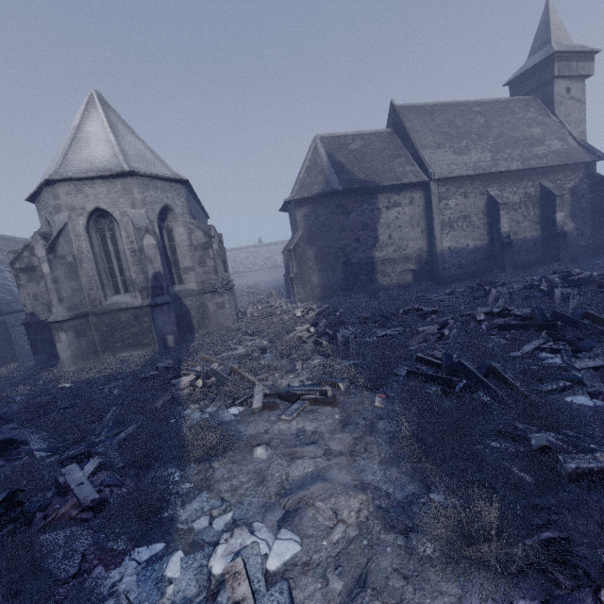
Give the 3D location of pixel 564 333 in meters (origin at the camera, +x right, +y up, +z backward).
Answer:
(6.54, -0.79, -7.51)

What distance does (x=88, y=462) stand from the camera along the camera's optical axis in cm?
563

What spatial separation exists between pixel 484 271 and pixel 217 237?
705 inches

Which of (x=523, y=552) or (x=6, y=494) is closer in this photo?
(x=523, y=552)

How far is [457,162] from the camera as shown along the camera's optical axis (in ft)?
66.1

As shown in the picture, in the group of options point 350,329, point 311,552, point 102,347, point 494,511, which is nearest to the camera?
point 494,511

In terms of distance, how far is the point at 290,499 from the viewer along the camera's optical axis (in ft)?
12.6

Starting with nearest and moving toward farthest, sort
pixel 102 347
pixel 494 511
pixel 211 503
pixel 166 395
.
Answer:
pixel 494 511 → pixel 211 503 → pixel 166 395 → pixel 102 347

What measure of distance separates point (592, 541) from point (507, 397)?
2461 mm

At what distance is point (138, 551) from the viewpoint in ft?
11.1

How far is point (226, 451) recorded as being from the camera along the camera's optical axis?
5.02 metres

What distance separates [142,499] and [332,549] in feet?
8.49

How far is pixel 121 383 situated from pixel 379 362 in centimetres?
757

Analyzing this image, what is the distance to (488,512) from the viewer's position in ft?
9.71

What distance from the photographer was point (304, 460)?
461 centimetres

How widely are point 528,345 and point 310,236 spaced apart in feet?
49.6

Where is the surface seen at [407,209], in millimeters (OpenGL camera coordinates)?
(6980, 6166, -20031)

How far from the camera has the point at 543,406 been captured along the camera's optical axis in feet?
15.2

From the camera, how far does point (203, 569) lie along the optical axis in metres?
3.13

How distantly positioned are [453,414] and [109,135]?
52.6 ft

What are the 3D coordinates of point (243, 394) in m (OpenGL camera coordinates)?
(-1.37, -2.19, -7.13)

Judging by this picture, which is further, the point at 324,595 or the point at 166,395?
the point at 166,395

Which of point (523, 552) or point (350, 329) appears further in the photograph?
point (350, 329)
